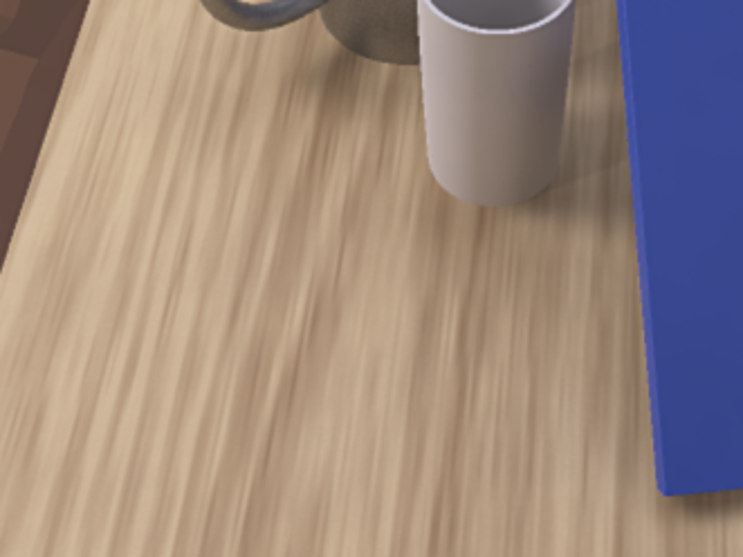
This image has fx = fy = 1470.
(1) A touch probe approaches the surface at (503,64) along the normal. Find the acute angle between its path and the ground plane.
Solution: 0 deg
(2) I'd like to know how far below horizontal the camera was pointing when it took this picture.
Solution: 56 deg
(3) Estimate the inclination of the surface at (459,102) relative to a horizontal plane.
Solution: 89 deg
